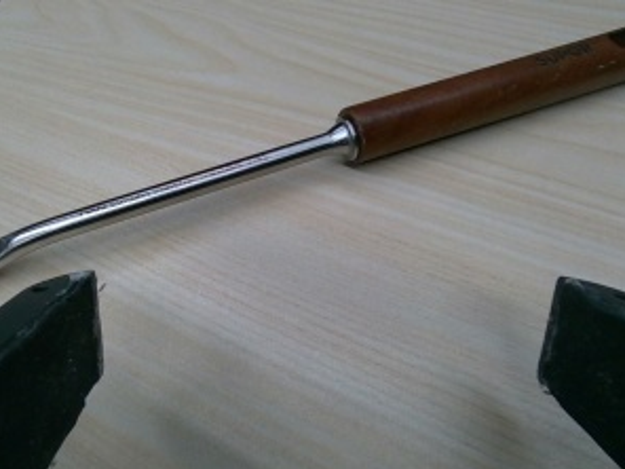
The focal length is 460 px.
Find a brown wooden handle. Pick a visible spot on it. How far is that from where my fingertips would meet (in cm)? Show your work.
Where the fingertips would meet: at (310, 280), depth: about 11.2 cm
Brown wooden handle: at (404, 121), depth: about 13.9 cm
Forward = object depth - fingertip depth = 13.9 - 11.2 = 2.7 cm
Right of the fingertips: about 3.1 cm
Down from the fingertips: about -4.6 cm
Distance = sqrt(forward^2 + right^2 + down^2) = sqrt(2.7^2 + 3.1^2 + (-4.6)^2) = 6.2 cm
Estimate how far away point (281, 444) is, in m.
0.10
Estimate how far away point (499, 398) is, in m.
0.10
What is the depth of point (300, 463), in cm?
10.0
